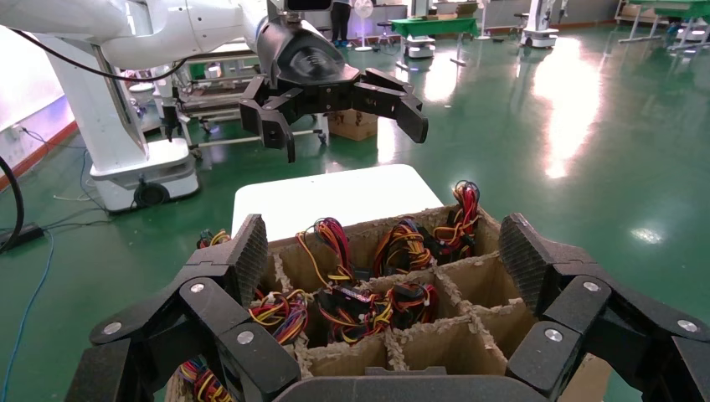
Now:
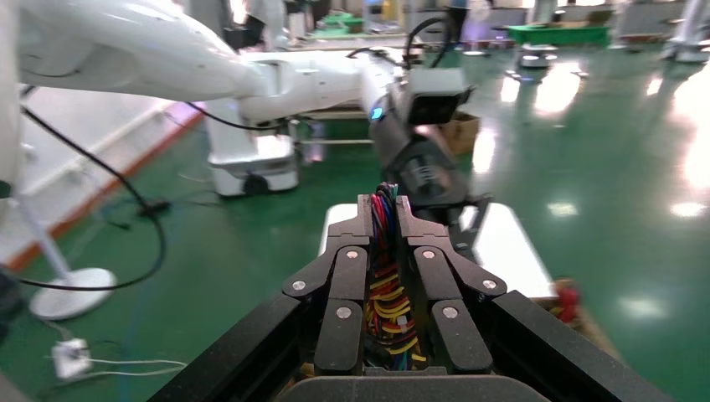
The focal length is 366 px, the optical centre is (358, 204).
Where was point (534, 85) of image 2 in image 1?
[422, 73]
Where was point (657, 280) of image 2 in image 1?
[543, 224]
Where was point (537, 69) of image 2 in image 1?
[422, 60]
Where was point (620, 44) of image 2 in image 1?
[487, 35]
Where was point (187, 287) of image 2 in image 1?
[81, 316]
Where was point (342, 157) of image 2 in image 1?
[247, 155]
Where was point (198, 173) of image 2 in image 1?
[77, 193]
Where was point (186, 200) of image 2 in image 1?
[65, 223]
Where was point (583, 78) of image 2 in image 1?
[461, 65]
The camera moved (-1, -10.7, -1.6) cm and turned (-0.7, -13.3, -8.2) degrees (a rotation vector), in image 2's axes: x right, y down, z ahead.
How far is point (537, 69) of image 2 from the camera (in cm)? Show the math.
Same point in image 1: (422, 60)
Lens distortion: small
Without the rotation = (422, 60) rotated by (0.7, 13.3, 8.2) degrees = (538, 61)
Parallax in y = 61 - 69 = -8 px, too small to triangulate
Depth: about 495.9 cm
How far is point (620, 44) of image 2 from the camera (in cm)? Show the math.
Same point in image 1: (487, 35)
Lens distortion: small
Without the rotation = (487, 35) rotated by (0.7, 13.3, 8.2) degrees = (622, 37)
Parallax in y = 37 - 44 = -7 px, too small to triangulate
Depth: about 539.0 cm
